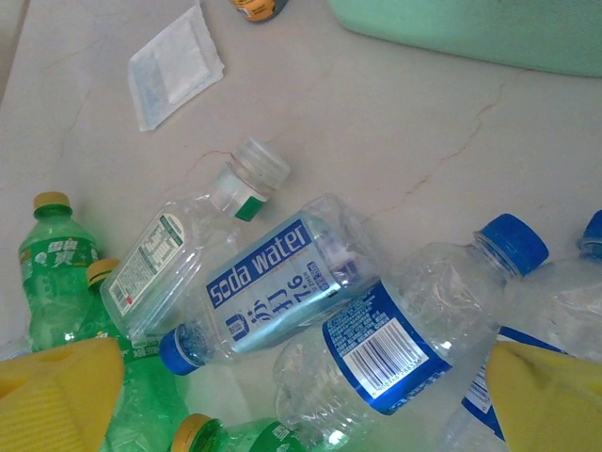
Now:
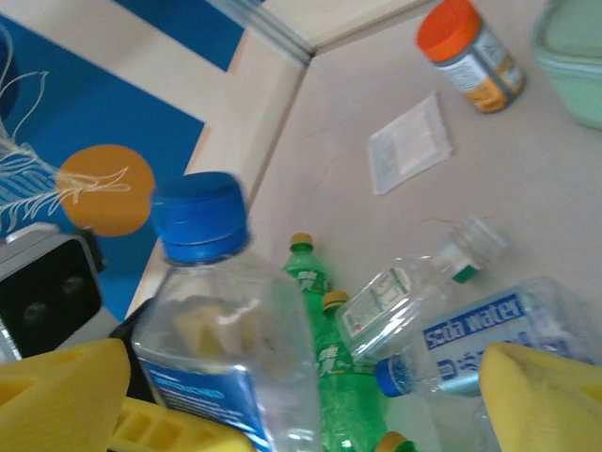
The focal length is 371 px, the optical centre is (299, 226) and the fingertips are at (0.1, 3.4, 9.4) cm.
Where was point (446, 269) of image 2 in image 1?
[227, 207]
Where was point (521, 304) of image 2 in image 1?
[306, 230]
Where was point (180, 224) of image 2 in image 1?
out of view
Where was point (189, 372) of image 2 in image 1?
out of view
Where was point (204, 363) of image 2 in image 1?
out of view
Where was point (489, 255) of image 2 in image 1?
[273, 182]
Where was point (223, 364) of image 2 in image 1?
out of view
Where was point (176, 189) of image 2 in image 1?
out of view
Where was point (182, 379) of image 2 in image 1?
out of view
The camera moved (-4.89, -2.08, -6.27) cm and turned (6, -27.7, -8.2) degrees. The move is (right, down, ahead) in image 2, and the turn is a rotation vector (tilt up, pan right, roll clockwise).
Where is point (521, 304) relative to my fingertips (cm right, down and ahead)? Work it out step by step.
In image 1: (306, 230)
Lens distortion: small, but the shift is too small to rely on once the turn is undone
Estimated depth ~ 23.7 cm
Right of the camera ~ 14.4 cm
Down from the camera ~ 5.1 cm
From the fingertips = (right, down, depth) - fingertips = (14.4, 5.1, 23.7) - (0.1, 3.4, 9.4) = (14.3, 1.7, 14.3) cm
Between the fingers? no
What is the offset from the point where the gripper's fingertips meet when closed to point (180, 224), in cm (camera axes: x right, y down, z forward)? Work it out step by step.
In image 1: out of view, so can't triangulate
Estimated depth ~ 10.9 cm
Right of the camera = (x - centre x) * depth / focal length = (180 - 299) * 10.9 / 371 = -3.5 cm
Down from the camera = (y - centre y) * depth / focal length = (224 - 226) * 10.9 / 371 = -0.1 cm
From the fingertips = (right, down, depth) - fingertips = (-3.5, -0.1, 10.9) - (0.1, 3.4, 9.4) = (-3.6, -3.5, 1.5) cm
Between the fingers? no
